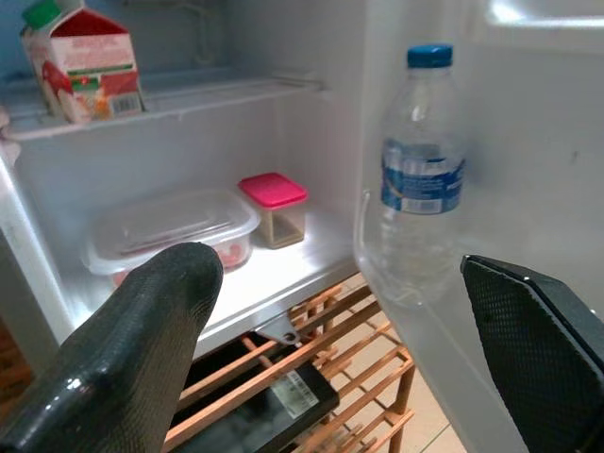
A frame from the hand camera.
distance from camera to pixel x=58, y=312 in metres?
0.278 meters
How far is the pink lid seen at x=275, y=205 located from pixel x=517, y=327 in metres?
0.399 meters
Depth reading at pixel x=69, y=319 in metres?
0.290 meters
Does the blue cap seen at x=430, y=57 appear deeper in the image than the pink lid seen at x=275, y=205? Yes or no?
no
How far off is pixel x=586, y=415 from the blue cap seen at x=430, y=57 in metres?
0.289 meters
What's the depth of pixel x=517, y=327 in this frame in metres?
0.078 meters
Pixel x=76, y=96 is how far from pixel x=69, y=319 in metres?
0.189 meters
